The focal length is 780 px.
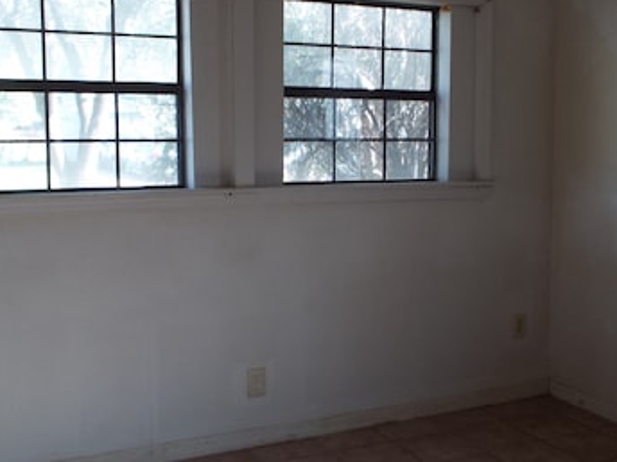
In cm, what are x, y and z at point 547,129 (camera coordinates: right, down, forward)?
(134, -57, 426)

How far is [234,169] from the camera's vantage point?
3.54 m

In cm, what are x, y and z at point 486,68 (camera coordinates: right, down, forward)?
(94, -85, 401)

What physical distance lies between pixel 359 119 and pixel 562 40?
4.10 ft

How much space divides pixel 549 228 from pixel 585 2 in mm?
1242

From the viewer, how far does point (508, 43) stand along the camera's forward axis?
4090 mm

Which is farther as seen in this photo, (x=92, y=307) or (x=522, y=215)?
(x=522, y=215)

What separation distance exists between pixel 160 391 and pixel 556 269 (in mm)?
2253

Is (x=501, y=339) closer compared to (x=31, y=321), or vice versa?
(x=31, y=321)

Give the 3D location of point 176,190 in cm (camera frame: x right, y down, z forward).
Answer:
(-58, -18, 343)

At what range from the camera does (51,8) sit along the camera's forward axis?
3.23 metres

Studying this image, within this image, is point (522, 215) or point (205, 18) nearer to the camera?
point (205, 18)

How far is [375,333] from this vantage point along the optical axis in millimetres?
3953

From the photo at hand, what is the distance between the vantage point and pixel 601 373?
13.4 feet

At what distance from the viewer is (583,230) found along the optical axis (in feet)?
13.5

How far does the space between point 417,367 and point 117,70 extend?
2.11 m

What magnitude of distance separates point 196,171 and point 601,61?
214cm

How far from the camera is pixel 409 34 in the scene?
13.0 ft

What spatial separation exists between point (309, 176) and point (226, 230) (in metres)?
0.51

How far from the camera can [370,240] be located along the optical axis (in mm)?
3882

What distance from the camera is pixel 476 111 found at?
4.04 metres
